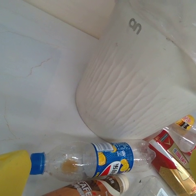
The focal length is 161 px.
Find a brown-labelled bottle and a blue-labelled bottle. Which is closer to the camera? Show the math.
Brown-labelled bottle: at (86, 188), depth ~ 23.1 cm
Blue-labelled bottle: at (95, 159), depth ~ 25.8 cm
Compare the depths: 23.1 < 25.8
Closer to the camera: brown-labelled bottle
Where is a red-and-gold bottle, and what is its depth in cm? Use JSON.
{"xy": [172, 157], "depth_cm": 33.8}
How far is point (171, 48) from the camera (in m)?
0.192
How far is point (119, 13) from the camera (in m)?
0.237
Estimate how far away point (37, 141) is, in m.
0.286
